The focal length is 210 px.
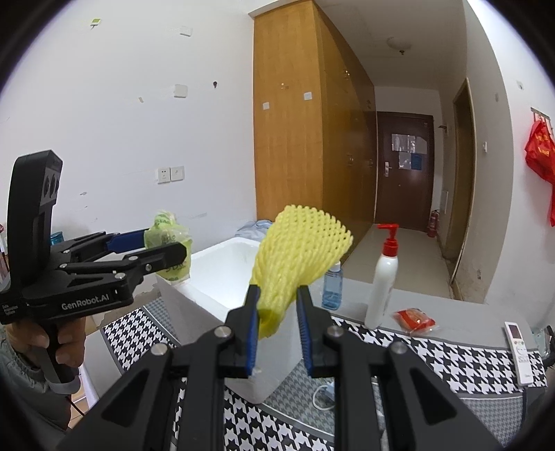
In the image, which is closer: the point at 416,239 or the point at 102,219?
the point at 102,219

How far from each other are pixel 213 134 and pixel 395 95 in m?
3.343

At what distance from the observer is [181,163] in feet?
3.684

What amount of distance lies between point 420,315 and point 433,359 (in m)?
0.100

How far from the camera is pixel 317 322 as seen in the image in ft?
0.280

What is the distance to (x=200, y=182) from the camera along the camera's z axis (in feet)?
4.151

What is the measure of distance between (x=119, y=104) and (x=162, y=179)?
0.521m

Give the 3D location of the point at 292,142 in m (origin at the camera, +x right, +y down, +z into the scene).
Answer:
(0.106, -0.664, 1.412)

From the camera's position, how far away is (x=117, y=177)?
0.813 metres

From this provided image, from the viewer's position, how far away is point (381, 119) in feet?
9.749

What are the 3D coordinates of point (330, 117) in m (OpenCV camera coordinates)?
(0.380, -0.862, 1.342)

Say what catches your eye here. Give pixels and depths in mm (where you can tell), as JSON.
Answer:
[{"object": "yellow foam net", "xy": [298, 250]}, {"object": "tabletop", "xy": [434, 350], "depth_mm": 262}]

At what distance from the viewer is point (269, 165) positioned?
62.37 inches

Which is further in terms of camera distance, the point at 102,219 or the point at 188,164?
the point at 188,164

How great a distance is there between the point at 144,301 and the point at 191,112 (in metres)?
1.170

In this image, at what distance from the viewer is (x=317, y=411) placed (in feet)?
0.676

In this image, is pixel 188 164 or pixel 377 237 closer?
pixel 188 164

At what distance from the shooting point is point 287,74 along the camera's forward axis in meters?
1.240
